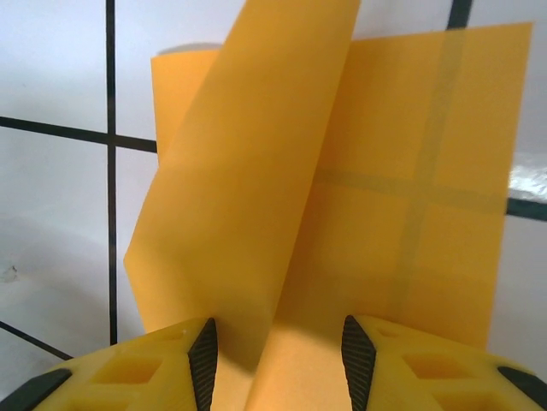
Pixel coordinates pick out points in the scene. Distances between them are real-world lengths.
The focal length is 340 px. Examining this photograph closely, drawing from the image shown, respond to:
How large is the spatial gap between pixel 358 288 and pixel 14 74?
0.484ft

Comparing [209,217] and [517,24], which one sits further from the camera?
[209,217]

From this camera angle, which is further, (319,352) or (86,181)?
(86,181)

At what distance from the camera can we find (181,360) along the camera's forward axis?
68 mm

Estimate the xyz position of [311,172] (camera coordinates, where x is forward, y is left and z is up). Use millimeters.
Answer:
(86, -10, 9)

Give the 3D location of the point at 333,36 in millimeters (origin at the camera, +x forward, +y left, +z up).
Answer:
(78, -14, 40)

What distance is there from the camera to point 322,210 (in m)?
0.091

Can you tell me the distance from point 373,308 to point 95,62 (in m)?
0.117

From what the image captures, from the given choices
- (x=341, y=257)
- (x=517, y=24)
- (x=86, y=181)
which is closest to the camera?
(x=517, y=24)

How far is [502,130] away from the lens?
7.2 cm

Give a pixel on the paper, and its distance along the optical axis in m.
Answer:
(385, 223), 0.085 m

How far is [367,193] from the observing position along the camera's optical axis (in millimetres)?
85

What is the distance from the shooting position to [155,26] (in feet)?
0.329

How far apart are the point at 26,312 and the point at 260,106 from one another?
0.500 feet

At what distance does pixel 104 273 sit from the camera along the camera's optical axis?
0.130 meters

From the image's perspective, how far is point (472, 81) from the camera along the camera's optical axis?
72 mm

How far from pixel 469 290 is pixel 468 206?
2.1 centimetres

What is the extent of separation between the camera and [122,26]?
10.5cm
